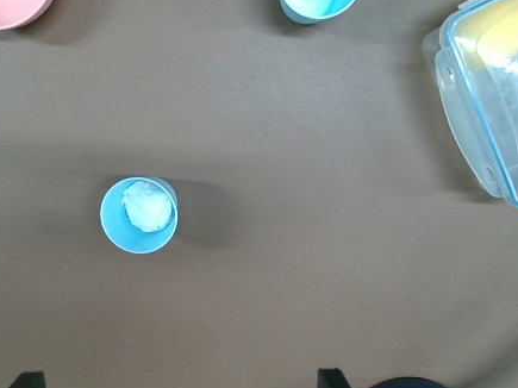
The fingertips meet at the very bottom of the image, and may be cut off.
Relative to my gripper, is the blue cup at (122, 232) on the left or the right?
Left.
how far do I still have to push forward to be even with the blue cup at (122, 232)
32.7 cm.
